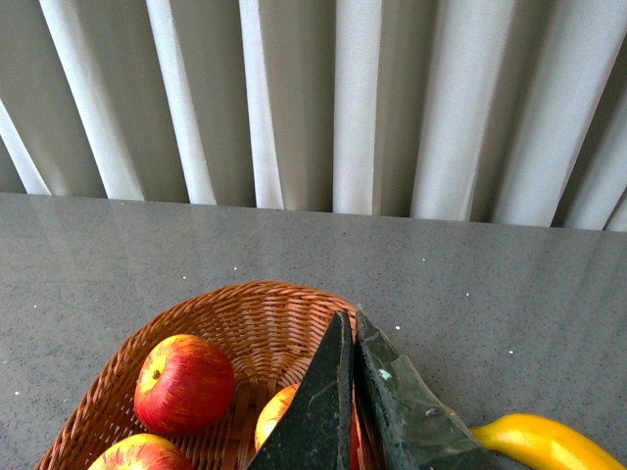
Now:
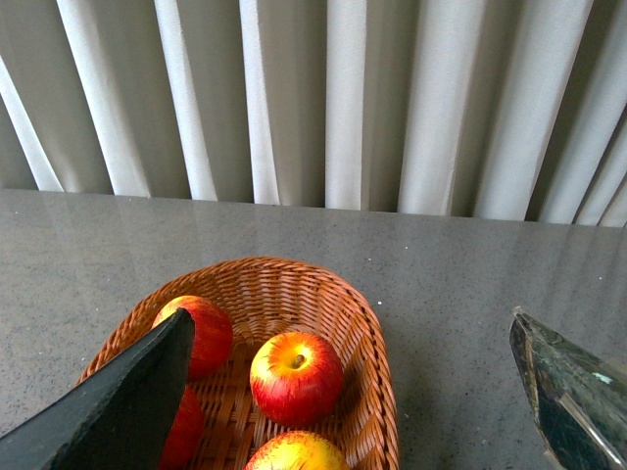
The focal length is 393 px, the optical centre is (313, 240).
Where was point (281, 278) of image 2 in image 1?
[288, 306]
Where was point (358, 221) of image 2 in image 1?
[369, 228]
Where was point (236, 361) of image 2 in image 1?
[238, 407]
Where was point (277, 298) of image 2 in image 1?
[284, 327]
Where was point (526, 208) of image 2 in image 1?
[554, 212]
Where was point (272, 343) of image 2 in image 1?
[281, 400]
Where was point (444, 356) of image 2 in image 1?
[474, 395]
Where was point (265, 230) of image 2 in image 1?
[268, 239]
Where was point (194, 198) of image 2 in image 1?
[191, 201]
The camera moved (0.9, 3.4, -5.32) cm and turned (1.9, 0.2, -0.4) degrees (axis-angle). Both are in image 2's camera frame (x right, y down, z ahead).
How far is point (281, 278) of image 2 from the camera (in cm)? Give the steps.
Same point in image 1: (288, 306)
Lens distortion: small
Corrected for the turn = (288, 306) rotated by (-1.9, -0.2, 0.4) degrees = (286, 319)
Shift in y = 319 − 278 = 41 px
Pixels from centre = 319 − 240 = 79 px
Depth = (focal length × move down − pixels from centre × move ahead) ÷ shift = (393 × 3.4 − 79 × (-5.32)) ÷ 41 = (1336.2 − (-420.28)) ÷ 41 = 1756.48 ÷ 41 = 42.8 cm
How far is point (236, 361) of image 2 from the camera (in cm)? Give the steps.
Same point in image 1: (238, 407)
Lens distortion: small
Corrected for the turn = (238, 407) rotated by (-1.9, -0.2, 0.4) degrees = (234, 422)
Shift in y = 422 − 361 = 61 px
Pixels from centre = 422 − 240 = 182 px
Depth = (focal length × move down − pixels from centre × move ahead) ÷ shift = (393 × 3.4 − 182 × (-5.32)) ÷ 61 = (1336.2 − (-968.24)) ÷ 61 = 2304.44 ÷ 61 = 37.8 cm
